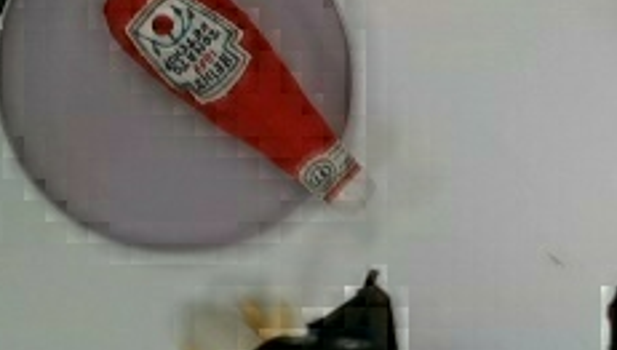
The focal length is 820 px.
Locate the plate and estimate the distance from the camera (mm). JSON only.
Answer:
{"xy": [102, 172], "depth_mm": 578}

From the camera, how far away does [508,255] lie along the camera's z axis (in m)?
0.588

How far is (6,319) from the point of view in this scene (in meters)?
0.585

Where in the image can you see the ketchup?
(228, 78)

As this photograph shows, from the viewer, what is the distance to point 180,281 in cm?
59.0

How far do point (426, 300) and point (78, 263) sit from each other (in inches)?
9.70

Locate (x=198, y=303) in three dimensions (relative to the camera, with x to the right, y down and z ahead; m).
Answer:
(-0.078, 0.091, 0.591)

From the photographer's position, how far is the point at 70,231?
58.6cm

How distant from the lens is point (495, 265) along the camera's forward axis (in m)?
0.587

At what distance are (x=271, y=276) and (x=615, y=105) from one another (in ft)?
0.907

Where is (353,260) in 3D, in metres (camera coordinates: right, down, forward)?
(0.032, 0.061, 0.588)

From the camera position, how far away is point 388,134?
584 mm

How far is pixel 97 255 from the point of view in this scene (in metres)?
0.587

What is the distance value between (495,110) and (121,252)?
11.19 inches

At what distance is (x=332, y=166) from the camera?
55.8 cm

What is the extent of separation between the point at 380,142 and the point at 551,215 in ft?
0.441

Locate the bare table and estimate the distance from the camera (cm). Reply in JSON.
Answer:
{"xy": [570, 100], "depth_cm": 58.7}
